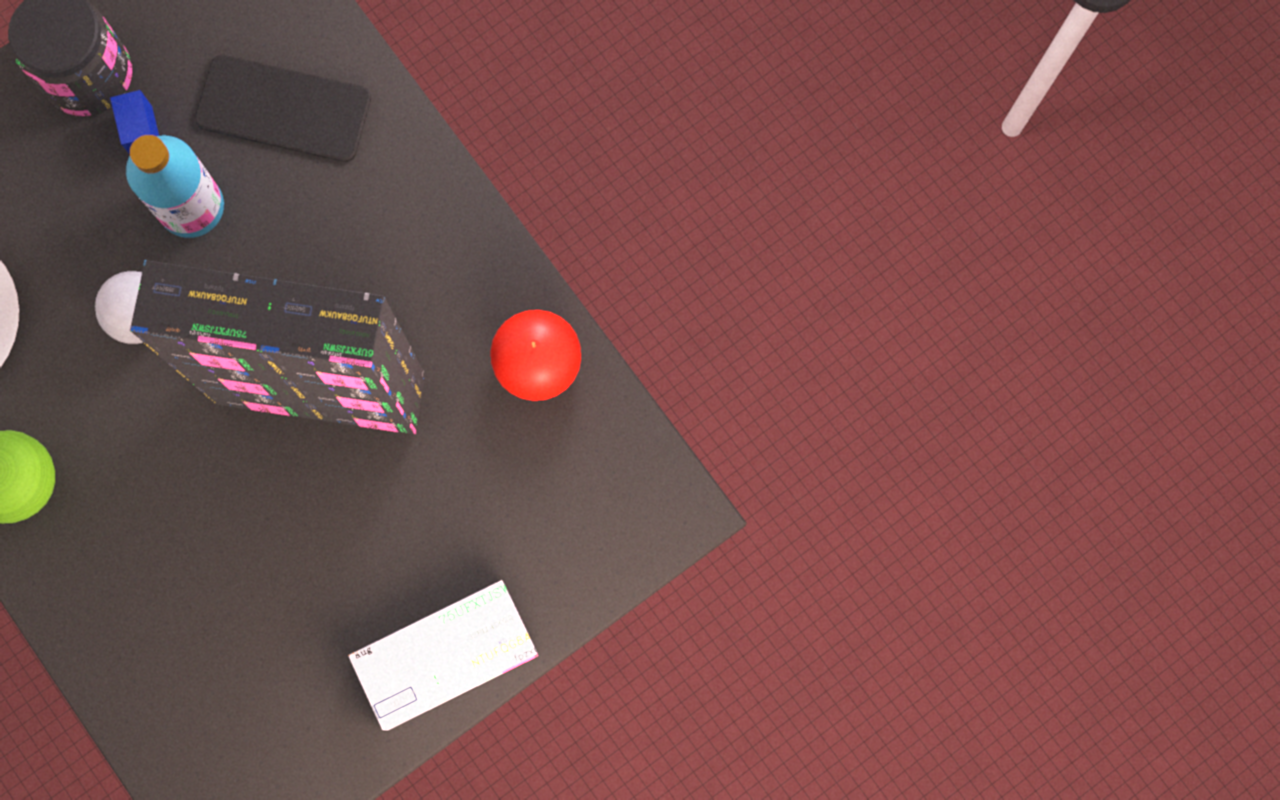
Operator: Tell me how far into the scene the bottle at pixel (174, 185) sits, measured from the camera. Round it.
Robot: roughly 1.5m
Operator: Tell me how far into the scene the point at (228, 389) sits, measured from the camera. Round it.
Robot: roughly 1.5m
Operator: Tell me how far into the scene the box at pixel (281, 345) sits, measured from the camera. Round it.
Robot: roughly 1.3m
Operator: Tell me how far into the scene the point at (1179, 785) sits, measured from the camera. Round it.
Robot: roughly 2.3m
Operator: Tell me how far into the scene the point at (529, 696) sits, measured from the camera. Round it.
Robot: roughly 2.3m
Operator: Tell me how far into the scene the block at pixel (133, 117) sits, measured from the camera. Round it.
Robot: roughly 1.6m
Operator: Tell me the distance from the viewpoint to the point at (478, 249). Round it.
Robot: roughly 1.6m
